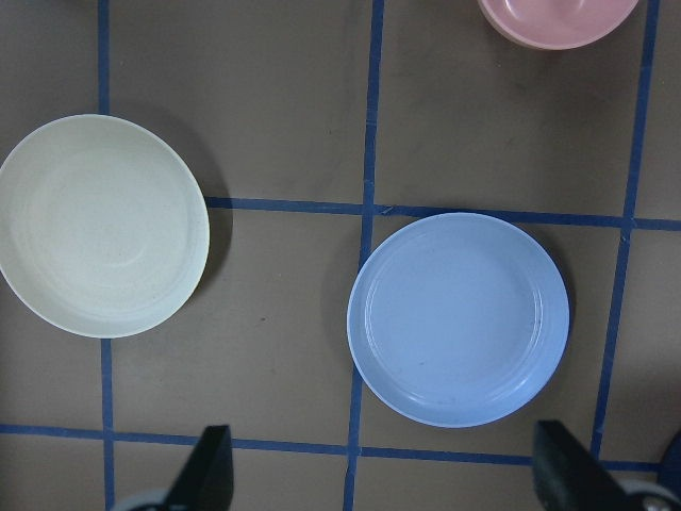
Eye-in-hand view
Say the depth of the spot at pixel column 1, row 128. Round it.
Relative to the camera, the spot at pixel column 1, row 128 sits at a depth of 46 centimeters.
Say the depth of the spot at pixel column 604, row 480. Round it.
Relative to the camera, the spot at pixel column 604, row 480 sits at a depth of 11 centimeters.
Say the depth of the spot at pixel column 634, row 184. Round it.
Relative to the camera, the spot at pixel column 634, row 184 sits at a depth of 45 centimeters.
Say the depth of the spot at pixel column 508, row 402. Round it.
Relative to the camera, the spot at pixel column 508, row 402 sits at a depth of 47 centimeters.
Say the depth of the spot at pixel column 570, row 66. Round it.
Relative to the camera, the spot at pixel column 570, row 66 sits at a depth of 44 centimeters.
